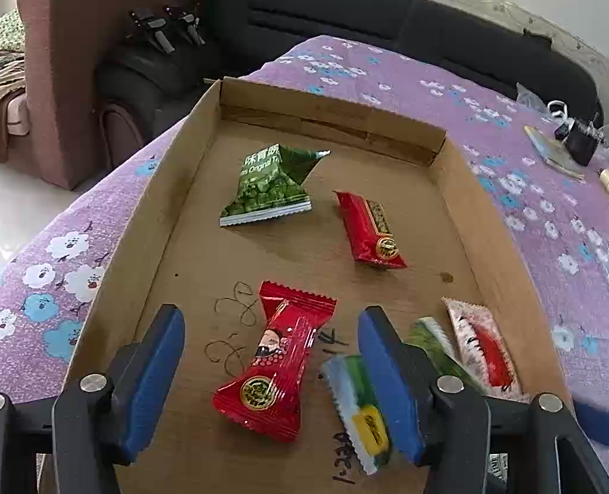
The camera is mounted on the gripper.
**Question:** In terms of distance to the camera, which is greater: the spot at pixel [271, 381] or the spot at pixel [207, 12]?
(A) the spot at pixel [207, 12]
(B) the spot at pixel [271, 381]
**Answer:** (A) the spot at pixel [207, 12]

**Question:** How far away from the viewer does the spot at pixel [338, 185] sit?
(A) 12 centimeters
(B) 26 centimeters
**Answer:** (B) 26 centimeters

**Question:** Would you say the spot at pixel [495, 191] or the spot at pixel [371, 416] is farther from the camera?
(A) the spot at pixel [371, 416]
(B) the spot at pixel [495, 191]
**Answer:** (B) the spot at pixel [495, 191]

